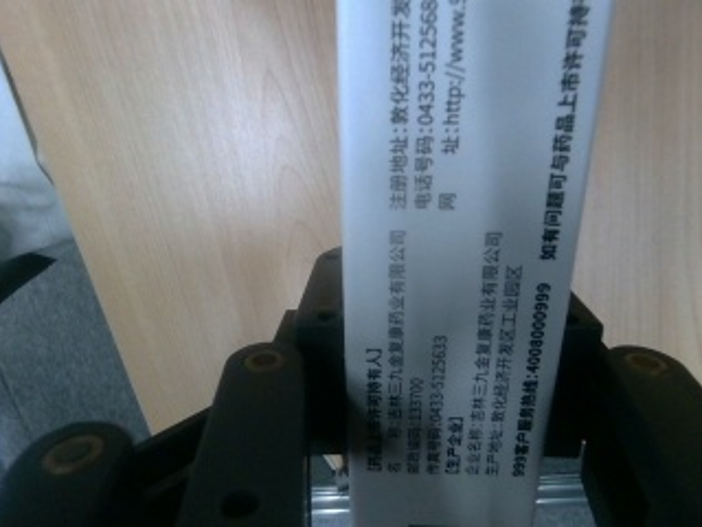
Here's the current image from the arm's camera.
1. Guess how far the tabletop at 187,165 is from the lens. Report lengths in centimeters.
24.8
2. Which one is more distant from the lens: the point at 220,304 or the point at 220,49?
point at 220,304
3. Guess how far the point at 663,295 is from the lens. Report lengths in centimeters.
25.1
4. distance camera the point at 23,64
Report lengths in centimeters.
23.8
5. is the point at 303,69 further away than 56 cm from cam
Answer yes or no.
no
